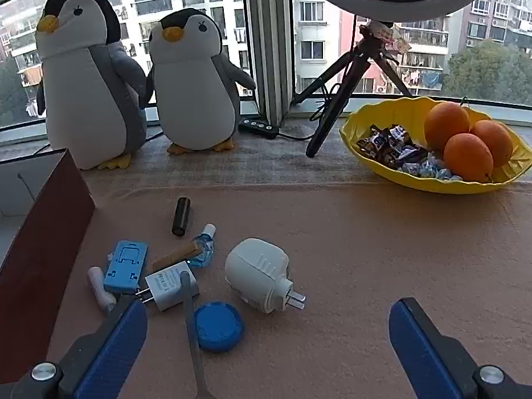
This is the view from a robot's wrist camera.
If we cropped this photo down to only its right half, would the part of the yellow bowl at 408,112 still be in it?
(1) yes
(2) no
Answer: 1
Suppose the picture is drawn on a screen starting at its bottom row. Which shows up first, the black cylinder at 180,219 or the blue lid?
(1) the blue lid
(2) the black cylinder
Answer: 1
